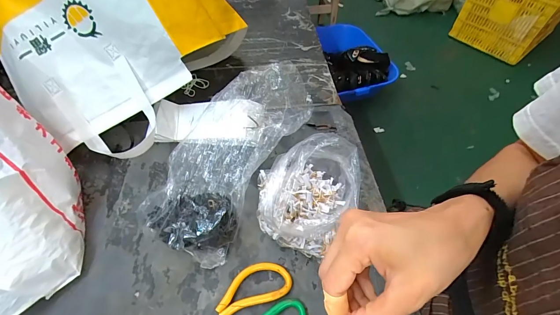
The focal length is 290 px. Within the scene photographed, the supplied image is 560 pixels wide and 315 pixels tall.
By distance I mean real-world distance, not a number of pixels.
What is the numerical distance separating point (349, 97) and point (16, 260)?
1.322 meters

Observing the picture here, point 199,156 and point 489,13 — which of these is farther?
point 489,13

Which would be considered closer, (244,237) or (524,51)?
(244,237)

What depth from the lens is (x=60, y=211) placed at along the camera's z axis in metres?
0.407

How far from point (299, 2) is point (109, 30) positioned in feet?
1.820

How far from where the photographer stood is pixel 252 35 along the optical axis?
716 millimetres

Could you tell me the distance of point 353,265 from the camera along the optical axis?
19.8cm

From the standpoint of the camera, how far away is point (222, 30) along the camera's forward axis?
0.518m

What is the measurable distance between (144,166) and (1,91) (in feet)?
0.667

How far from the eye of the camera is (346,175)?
0.419 meters

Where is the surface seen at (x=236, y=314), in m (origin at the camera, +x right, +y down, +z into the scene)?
(-0.056, 0.202, 0.370)

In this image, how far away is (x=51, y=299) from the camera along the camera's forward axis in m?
0.380

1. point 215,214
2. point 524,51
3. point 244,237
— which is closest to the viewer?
point 215,214

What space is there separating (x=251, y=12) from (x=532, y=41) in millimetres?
1794

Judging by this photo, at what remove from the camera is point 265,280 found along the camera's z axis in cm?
39.9

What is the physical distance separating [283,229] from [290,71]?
390 mm

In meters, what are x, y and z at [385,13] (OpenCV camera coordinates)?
(0.741, -1.005, 2.015)

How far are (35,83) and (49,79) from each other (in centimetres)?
2.3

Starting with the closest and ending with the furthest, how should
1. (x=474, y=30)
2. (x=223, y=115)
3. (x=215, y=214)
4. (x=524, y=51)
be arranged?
(x=215, y=214)
(x=223, y=115)
(x=524, y=51)
(x=474, y=30)

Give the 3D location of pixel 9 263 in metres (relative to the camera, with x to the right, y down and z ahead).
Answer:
(-0.320, 0.125, 0.341)

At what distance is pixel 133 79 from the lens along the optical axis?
0.470 m

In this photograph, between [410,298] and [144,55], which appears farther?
[144,55]

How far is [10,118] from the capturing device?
1.205ft
